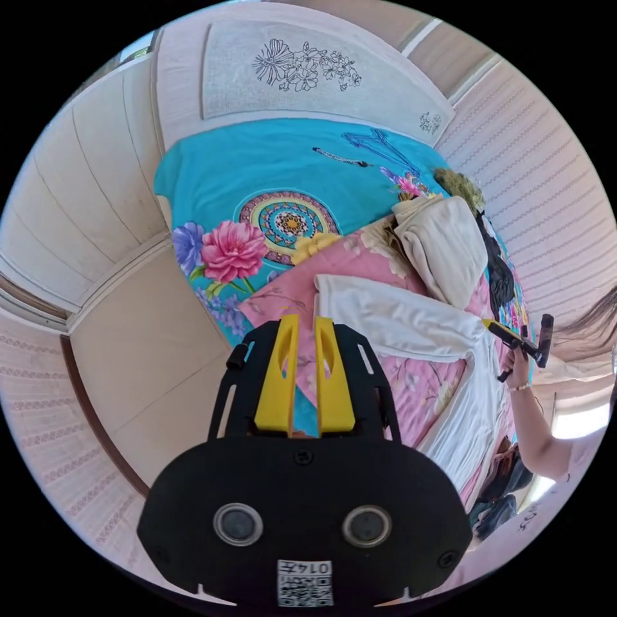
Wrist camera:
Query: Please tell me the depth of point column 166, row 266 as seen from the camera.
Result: Approximately 91.6 cm.
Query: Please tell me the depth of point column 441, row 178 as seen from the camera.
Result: Approximately 79.0 cm.
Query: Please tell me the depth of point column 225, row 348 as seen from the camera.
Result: Approximately 92.5 cm.
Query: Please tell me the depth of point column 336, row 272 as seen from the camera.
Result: Approximately 36.6 cm.
